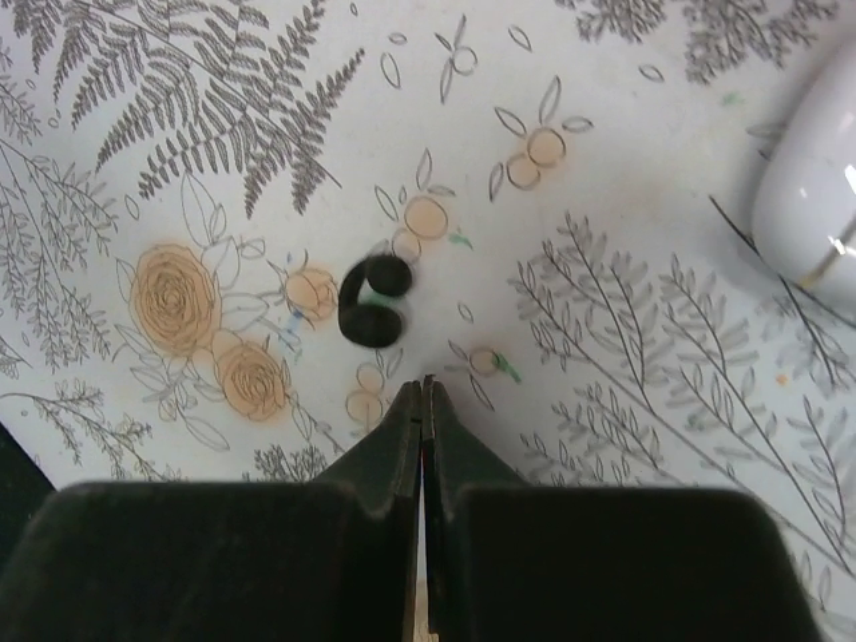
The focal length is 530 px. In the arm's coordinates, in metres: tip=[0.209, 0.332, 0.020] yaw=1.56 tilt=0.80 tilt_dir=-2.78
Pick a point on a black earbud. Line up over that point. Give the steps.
Black earbud: at (367, 324)
Spot straight below the gripper: (430, 389)
Offset right in the image ≈ -0.018 m
Offset up in the image ≈ 0.019 m
Image right, in the arm's axes = (cos(yaw), sin(yaw)) = (cos(1.56), sin(1.56)) = (0.011, 1.000)
Image up, in the arm's axes = (-sin(yaw), cos(yaw)) = (-1.000, 0.011)
Move = offset right · image right + offset up · image up = -0.018 · (0.011, 1.000) + 0.019 · (-1.000, 0.011) = (-0.019, -0.018) m
New position = tip + move = (0.209, 0.332) + (-0.019, -0.018) = (0.190, 0.314) m
Length of the move = √((-0.019)² + (-0.018)²) = 0.026 m
Lined up before moving (within 0.02 m)? 0.026 ≥ 0.02, so no
